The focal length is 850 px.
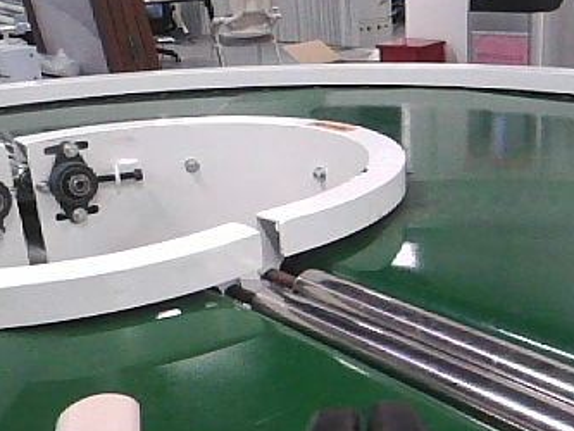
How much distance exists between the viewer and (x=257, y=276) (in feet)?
2.275

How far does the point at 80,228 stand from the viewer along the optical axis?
3.822ft

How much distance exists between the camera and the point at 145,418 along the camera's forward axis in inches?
19.69

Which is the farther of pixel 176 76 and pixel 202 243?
pixel 176 76

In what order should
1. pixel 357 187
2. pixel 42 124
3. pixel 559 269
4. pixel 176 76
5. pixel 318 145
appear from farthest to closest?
pixel 176 76 > pixel 42 124 > pixel 318 145 > pixel 357 187 > pixel 559 269

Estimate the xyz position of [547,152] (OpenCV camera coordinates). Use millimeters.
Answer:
(318, -77, 1029)

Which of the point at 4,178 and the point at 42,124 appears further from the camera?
the point at 42,124

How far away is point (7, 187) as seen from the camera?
3.581 feet

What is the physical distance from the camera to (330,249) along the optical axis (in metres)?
0.758

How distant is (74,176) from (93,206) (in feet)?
0.172

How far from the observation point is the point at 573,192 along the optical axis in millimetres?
862

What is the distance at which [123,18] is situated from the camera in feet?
6.897

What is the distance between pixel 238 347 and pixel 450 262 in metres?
0.213

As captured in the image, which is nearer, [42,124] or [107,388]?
[107,388]

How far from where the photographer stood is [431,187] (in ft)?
3.032

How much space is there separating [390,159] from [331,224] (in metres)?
0.173

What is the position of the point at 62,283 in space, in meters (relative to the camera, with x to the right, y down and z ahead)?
(-0.159, 0.049, 0.625)

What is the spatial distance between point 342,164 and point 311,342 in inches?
18.55

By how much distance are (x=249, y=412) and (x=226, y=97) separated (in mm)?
1179

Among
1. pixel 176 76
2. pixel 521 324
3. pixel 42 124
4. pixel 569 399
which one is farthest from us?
pixel 176 76

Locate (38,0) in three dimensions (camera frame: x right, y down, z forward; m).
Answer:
(-0.652, -0.567, 2.372)

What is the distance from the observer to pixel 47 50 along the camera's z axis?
95.74 inches

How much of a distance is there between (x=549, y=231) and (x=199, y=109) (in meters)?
0.864
